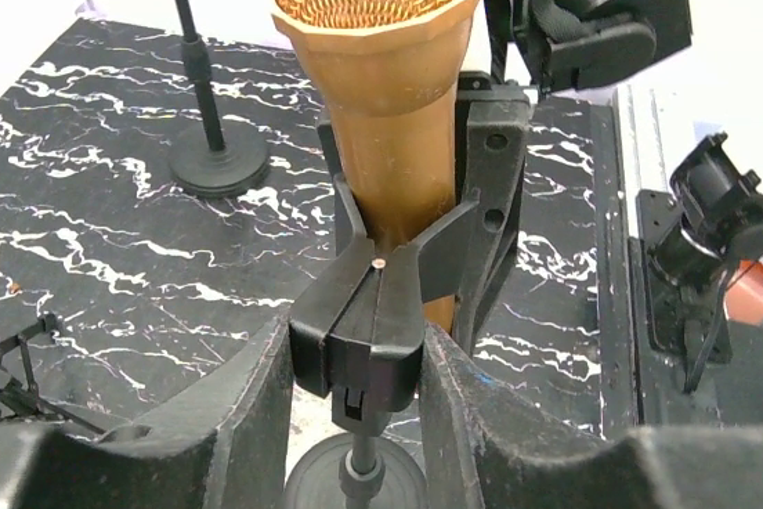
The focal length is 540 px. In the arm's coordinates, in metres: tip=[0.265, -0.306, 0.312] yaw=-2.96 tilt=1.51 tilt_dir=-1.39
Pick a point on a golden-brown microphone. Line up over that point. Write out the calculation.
Golden-brown microphone: pixel (376, 4)
Spot straight below the gripper: (357, 332)
Gap right in the image ≈ 0.001 m
Gap up in the image ≈ 0.033 m
Image right, in the arm's axes = (cos(yaw), sin(yaw)) = (cos(-2.96), sin(-2.96)) = (-0.984, -0.181)
Image up, in the arm's axes = (-sin(yaw), cos(yaw)) = (0.181, -0.984)
Move = gap right · image right + gap up · image up = 0.001 · (-0.984, -0.181) + 0.033 · (0.181, -0.984) = (0.005, -0.033) m
New position = tip + move = (0.265, -0.306) + (0.005, -0.033) = (0.270, -0.339) m
Distance to move = √(0.005² + (-0.033)²) = 0.033 m
Lined up to begin with (within 0.02 m)? 0.033 ≥ 0.02, so no
